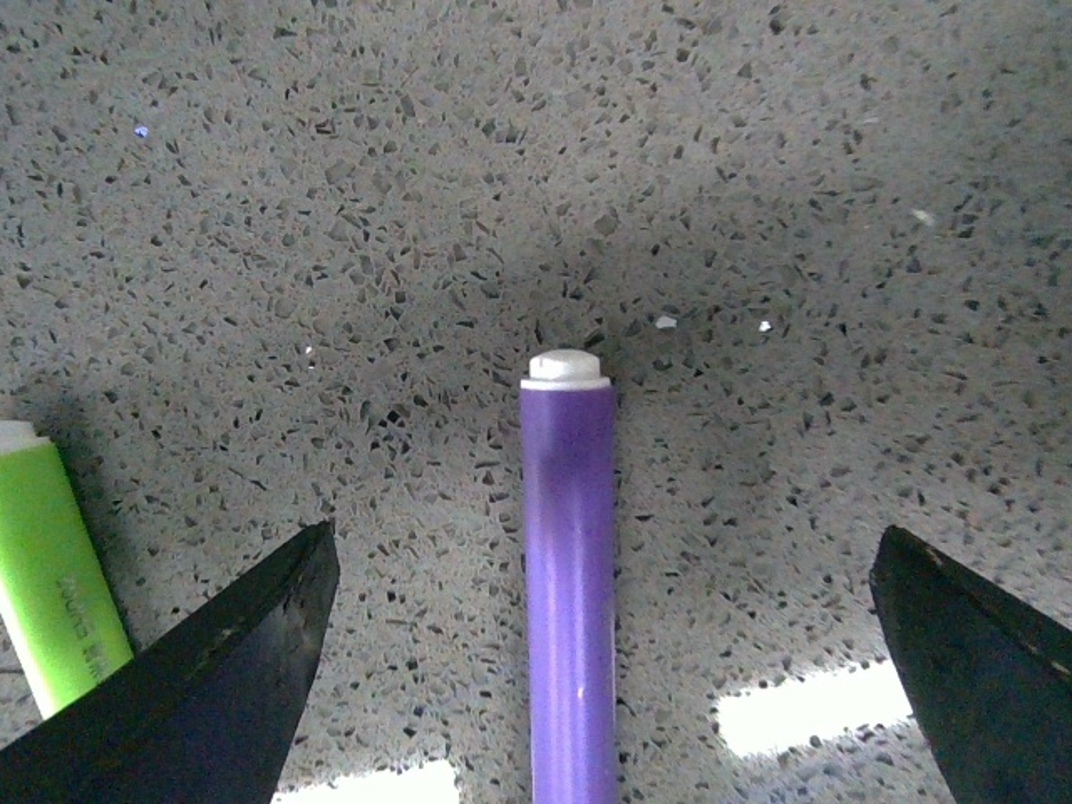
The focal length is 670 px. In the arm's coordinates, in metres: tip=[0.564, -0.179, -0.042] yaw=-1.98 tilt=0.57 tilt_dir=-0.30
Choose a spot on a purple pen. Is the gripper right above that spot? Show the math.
Purple pen: at (566, 401)
Going straight down, the gripper lands at: (591, 539)
Error right in the image: about -0.005 m
Error up in the image: about 0.023 m
Image right, in the arm's axes = (cos(yaw), sin(yaw)) = (cos(-1.98), sin(-1.98)) = (-0.398, -0.917)
Image up, in the arm's axes = (-sin(yaw), cos(yaw)) = (0.917, -0.398)
Move = error right * image right + error up * image up = -0.005 * (-0.398, -0.917) + 0.023 * (0.917, -0.398) = (0.023, -0.005) m
Goal = tip + move = (0.564, -0.179) + (0.023, -0.005) = (0.587, -0.184) m
Length of the move = sqrt(0.023^2 + (-0.005)^2) = 0.024 m
Lined up (within 0.02 m)? 0.024 >= 0.02, so no
